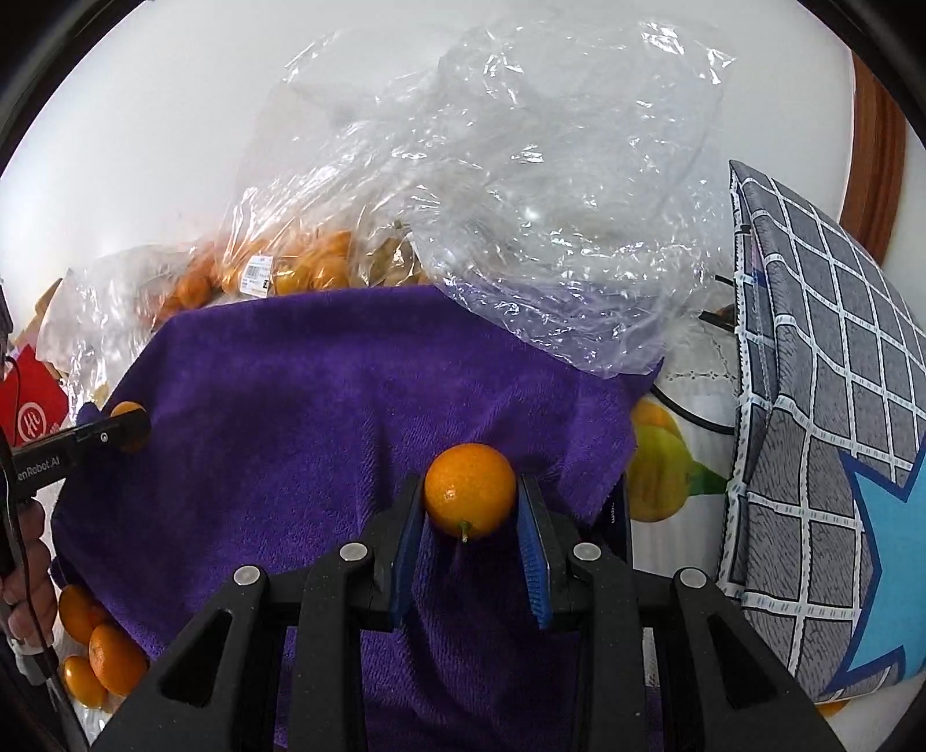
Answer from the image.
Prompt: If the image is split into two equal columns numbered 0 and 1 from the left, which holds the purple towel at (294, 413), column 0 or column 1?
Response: Column 0

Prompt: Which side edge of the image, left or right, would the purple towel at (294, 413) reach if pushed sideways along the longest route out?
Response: Right

